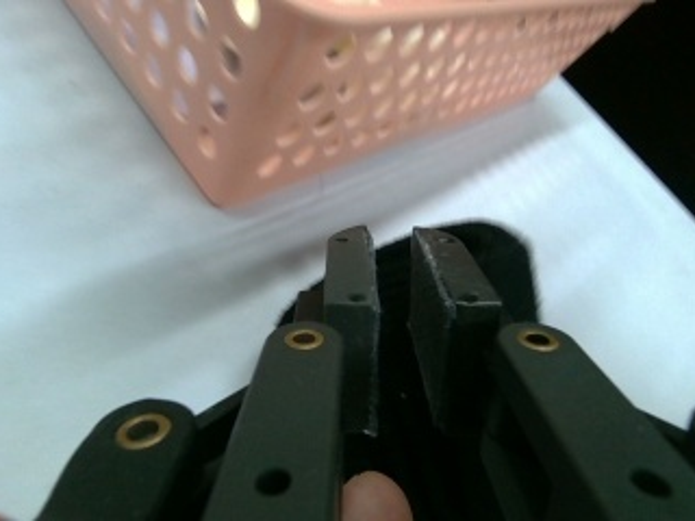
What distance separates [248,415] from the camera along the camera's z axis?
57 mm

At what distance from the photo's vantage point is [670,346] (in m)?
0.247

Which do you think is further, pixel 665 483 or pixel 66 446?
pixel 66 446

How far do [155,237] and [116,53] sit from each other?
0.068 m

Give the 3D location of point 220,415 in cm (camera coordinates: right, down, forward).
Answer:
(-1.7, 2.1, 6.4)

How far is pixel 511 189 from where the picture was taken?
250 mm

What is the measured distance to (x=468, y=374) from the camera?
8.1 cm

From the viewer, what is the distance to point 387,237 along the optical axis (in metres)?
0.190

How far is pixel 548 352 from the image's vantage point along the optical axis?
0.068 metres

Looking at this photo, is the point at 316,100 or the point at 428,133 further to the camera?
the point at 428,133

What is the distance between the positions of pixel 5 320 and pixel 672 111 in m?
0.536

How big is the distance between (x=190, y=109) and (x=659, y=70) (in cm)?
49.5

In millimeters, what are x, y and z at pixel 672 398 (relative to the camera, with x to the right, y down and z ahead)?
(155, 66, 225)

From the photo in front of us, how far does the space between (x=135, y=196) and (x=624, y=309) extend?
0.236 meters

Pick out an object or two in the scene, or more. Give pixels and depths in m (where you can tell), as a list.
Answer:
- cloth (491, 246)
- basket wall (337, 98): 0.136 m

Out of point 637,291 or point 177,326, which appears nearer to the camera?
point 177,326

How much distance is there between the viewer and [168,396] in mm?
123

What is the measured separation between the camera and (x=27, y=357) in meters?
0.112
